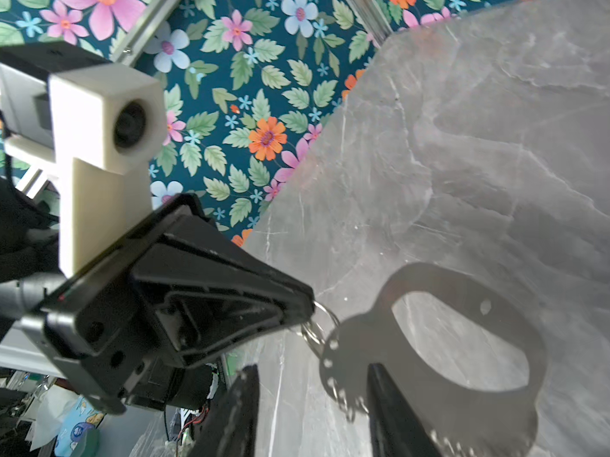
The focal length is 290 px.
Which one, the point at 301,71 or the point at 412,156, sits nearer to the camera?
the point at 412,156

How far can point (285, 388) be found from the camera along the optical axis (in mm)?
390

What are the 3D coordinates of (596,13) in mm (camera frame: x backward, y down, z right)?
(-314, -234, 338)

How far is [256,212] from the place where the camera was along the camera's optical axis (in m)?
0.779

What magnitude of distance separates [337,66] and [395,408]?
78.0cm

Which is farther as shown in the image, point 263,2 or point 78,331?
point 263,2

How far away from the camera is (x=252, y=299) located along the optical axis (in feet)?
0.445

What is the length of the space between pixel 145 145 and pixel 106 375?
0.306ft

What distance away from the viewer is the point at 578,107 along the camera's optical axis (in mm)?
282

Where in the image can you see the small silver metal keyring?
(324, 321)

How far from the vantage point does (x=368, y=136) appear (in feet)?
1.724

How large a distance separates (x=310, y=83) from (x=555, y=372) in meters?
0.687

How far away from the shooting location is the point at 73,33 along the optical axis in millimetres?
518

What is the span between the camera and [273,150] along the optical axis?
73.6cm

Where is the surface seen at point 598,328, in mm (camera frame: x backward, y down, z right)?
(-205, 67, 210)

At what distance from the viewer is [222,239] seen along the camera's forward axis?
0.493 feet

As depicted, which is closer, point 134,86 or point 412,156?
point 134,86

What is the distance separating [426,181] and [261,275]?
12.41 inches
